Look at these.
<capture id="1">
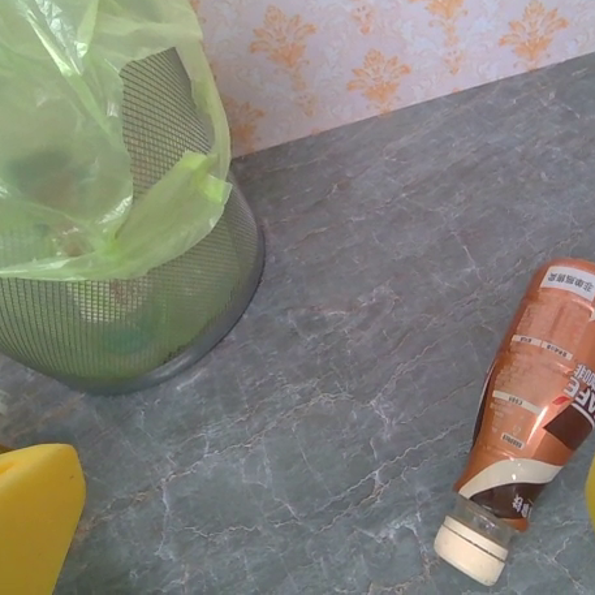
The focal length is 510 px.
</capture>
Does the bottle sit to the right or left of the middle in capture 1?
right
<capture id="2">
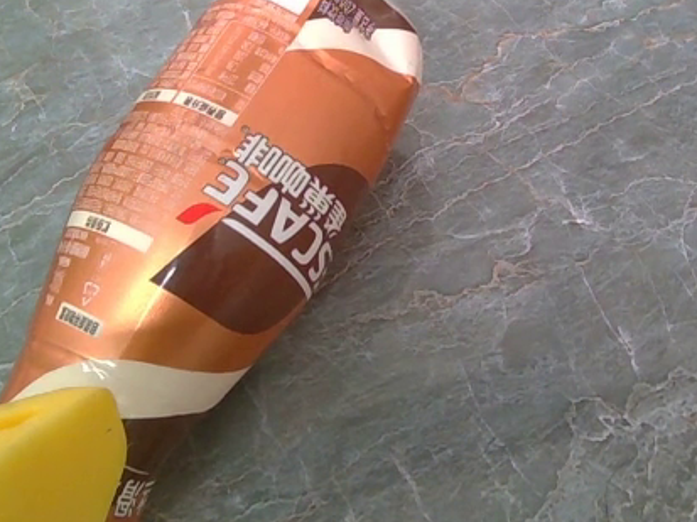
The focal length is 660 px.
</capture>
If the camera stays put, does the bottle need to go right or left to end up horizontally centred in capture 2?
right
